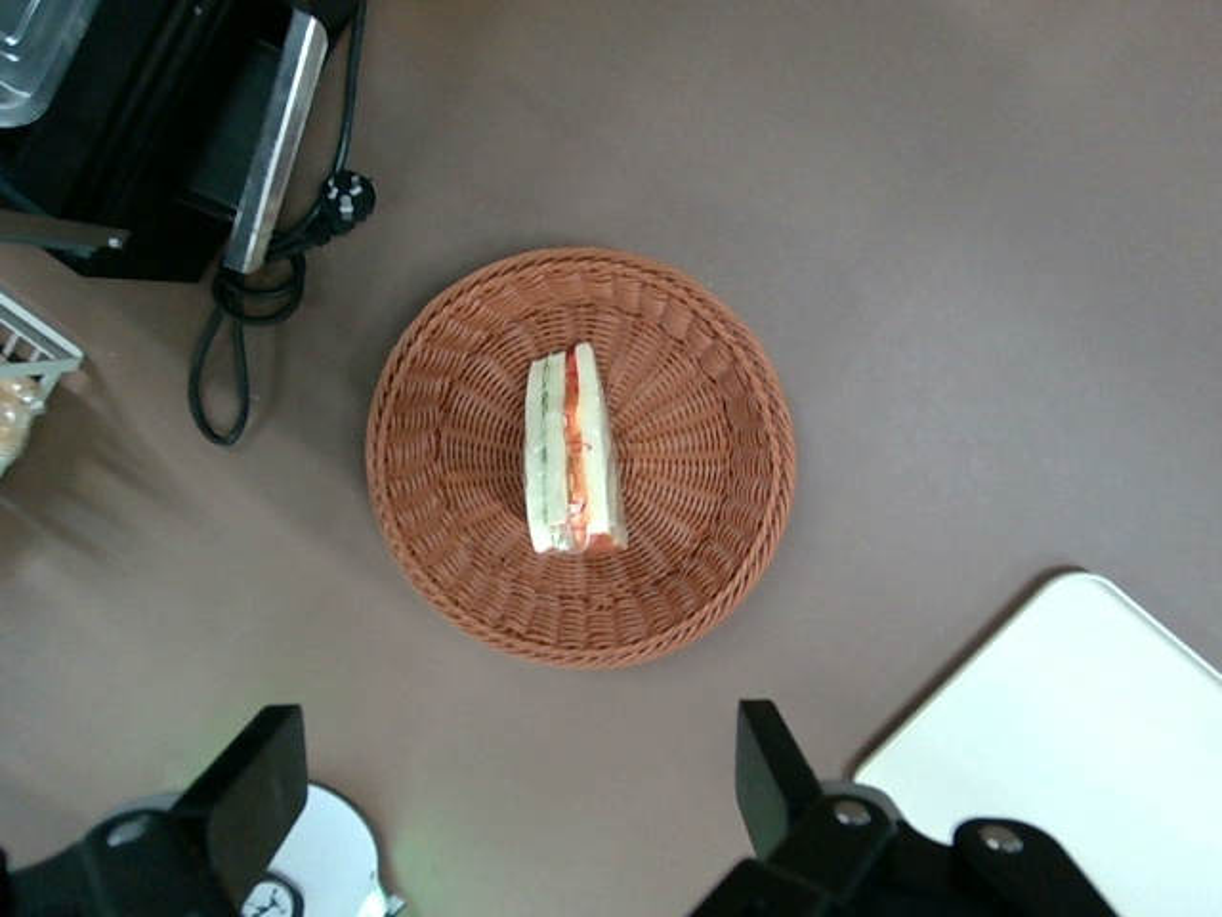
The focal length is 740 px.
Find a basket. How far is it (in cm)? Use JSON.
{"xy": [705, 440], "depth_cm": 53.6}
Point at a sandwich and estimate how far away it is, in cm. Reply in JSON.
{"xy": [573, 451], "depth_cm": 46.6}
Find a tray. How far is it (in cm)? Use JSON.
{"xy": [1072, 726], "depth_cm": 57.3}
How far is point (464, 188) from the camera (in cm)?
52.3
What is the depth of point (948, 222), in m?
0.507
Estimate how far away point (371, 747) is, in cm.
62.3
